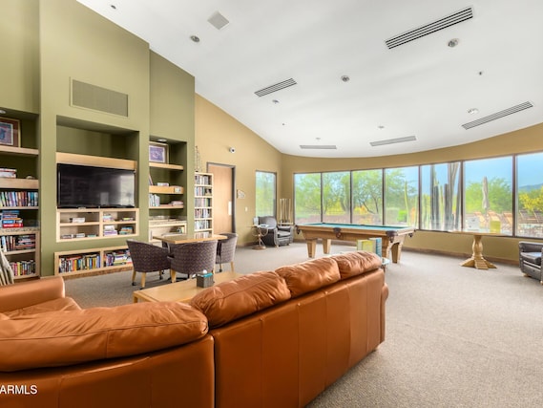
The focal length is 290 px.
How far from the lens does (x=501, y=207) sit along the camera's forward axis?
6.32 meters

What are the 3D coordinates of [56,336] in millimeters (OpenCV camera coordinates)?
(-702, 434, 958)

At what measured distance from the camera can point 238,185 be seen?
27.4 feet

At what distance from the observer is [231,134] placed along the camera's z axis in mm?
8123

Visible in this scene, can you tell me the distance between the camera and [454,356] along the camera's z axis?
238 cm

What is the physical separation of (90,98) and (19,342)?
17.1 ft

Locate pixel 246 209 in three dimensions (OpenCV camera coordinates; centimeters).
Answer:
(-73, 17, 859)

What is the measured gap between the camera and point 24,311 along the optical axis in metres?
2.17

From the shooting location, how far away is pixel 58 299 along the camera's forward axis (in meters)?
2.47

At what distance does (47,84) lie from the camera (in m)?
4.60

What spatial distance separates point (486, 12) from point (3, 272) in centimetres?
583

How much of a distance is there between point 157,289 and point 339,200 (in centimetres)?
709

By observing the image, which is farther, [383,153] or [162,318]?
[383,153]

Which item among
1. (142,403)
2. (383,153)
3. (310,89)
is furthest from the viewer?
(383,153)

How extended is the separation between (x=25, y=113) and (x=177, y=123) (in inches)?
99.0

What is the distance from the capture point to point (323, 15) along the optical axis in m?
3.95

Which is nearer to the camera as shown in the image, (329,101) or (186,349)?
(186,349)

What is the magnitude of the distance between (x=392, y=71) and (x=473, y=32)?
1194 mm

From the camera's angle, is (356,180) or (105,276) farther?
(356,180)

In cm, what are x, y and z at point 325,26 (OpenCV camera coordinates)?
(78, -253, 413)

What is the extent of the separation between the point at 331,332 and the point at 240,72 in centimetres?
532

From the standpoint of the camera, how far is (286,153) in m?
9.62

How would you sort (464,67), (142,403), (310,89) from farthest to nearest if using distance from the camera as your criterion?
1. (310,89)
2. (464,67)
3. (142,403)
